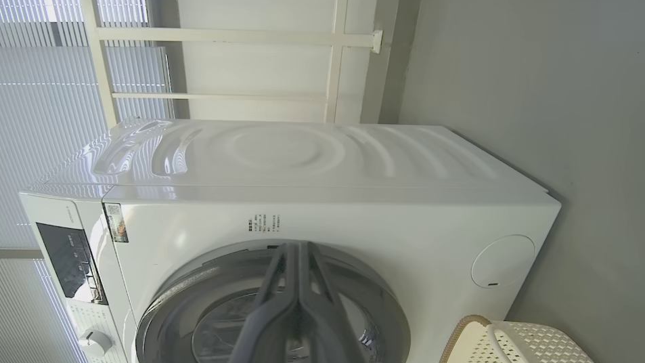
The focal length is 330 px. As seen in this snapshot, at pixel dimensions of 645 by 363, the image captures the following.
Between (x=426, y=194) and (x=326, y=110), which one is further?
(x=326, y=110)

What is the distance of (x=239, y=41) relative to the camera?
40.38 inches

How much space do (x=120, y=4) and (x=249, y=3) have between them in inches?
16.54

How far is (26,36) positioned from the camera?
1.035m

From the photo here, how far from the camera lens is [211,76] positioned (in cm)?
111.2

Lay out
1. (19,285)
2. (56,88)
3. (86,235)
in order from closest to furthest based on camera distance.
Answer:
(86,235)
(56,88)
(19,285)

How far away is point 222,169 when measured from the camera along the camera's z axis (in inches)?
20.21

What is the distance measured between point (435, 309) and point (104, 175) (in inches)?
22.72

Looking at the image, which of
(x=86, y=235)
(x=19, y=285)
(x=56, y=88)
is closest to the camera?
(x=86, y=235)

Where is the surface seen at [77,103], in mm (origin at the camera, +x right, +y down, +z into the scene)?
(-913, -295, 1140)

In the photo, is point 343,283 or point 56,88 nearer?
point 343,283

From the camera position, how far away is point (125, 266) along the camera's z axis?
0.459 metres

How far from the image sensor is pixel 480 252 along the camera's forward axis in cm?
52.3

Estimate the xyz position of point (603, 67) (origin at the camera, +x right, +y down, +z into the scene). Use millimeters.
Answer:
(374, -152, 472)

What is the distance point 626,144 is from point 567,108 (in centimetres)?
11.1

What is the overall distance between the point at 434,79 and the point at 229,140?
0.585 meters

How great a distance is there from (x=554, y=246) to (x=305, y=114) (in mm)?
853

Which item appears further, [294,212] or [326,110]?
[326,110]

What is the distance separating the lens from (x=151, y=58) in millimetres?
1072

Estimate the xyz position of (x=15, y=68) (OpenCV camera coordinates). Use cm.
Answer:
(-110.6, -41.2, 106.4)

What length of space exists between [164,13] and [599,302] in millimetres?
1274

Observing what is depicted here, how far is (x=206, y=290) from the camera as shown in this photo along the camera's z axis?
0.450m

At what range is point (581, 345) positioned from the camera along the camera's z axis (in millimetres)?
487
